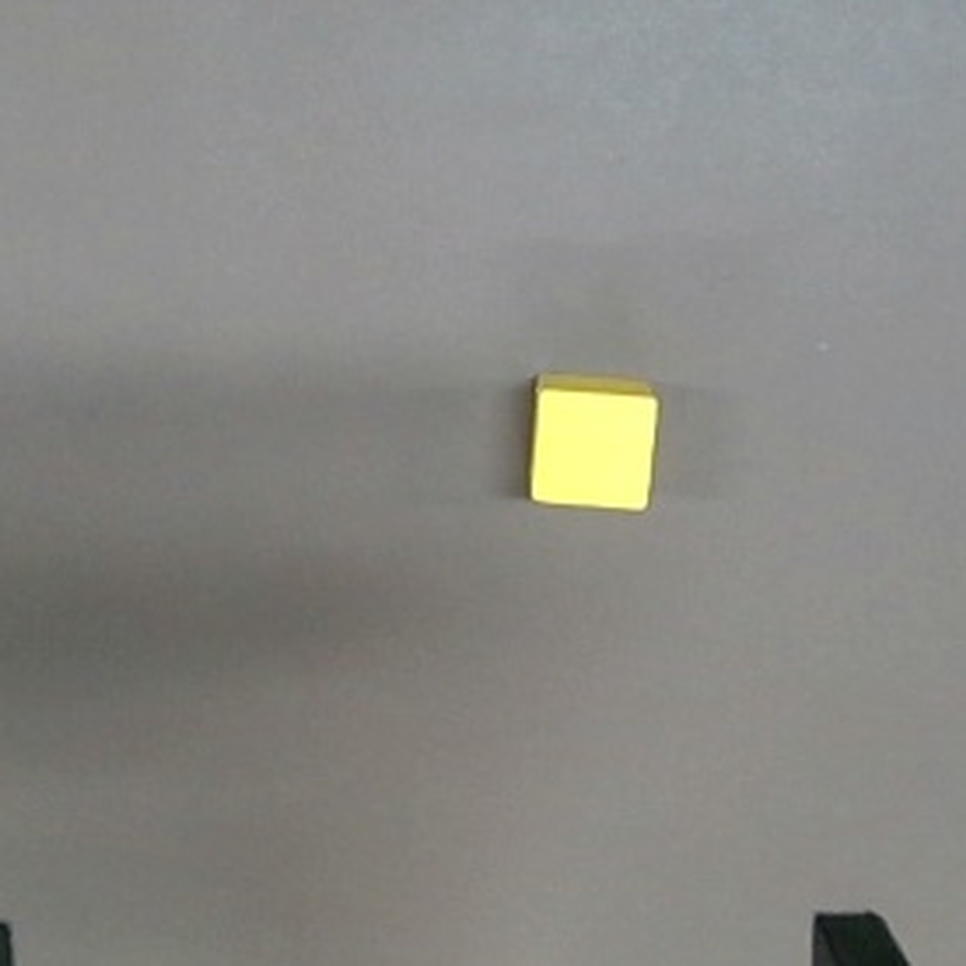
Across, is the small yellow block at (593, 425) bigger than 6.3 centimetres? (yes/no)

No.

